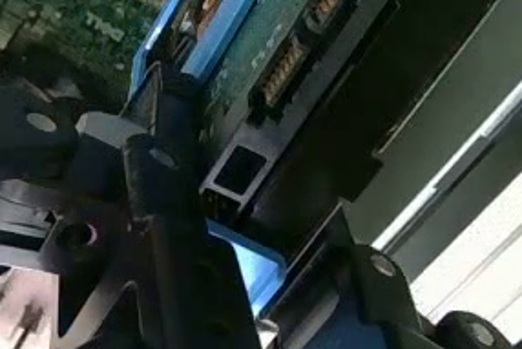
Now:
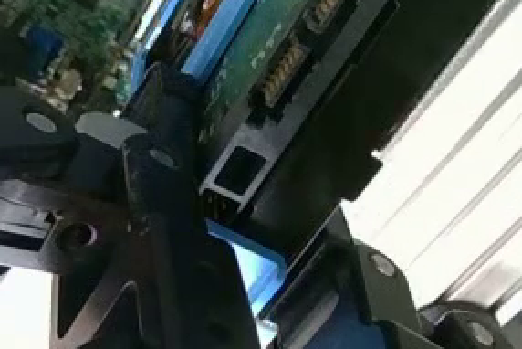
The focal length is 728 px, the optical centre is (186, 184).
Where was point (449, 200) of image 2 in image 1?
out of view
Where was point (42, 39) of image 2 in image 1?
hidden
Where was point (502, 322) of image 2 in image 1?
out of view
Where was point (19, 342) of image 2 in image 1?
out of view
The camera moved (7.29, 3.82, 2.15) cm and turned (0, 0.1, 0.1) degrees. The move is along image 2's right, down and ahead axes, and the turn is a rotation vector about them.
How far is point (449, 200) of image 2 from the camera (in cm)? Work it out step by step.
In image 1: out of view, so can't triangulate
Depth by eye ≈ 52.4 cm
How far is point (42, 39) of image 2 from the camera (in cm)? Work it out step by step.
In image 1: hidden, so can't triangulate
Depth by eye ≈ 45.4 cm
